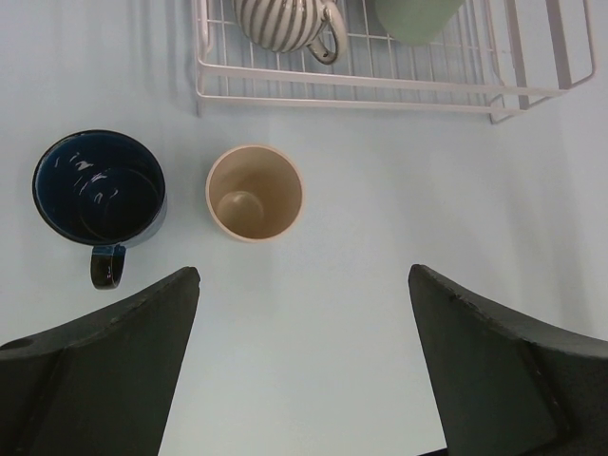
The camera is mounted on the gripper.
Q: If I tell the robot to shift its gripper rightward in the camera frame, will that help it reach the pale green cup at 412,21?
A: yes
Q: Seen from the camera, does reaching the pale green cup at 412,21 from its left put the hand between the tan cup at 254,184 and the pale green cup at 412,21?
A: yes
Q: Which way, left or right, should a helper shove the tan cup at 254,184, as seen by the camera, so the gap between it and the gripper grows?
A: left
